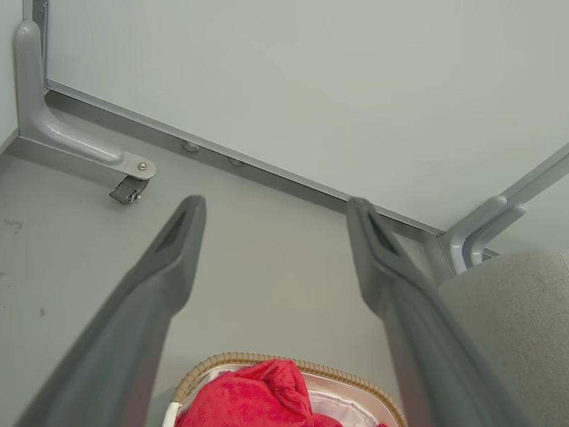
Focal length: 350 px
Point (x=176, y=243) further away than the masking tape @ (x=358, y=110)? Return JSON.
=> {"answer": null}
Locate any wall panels and estimate the distance from the camera (inches). Return JSON.
=> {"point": [308, 49], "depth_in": 21}
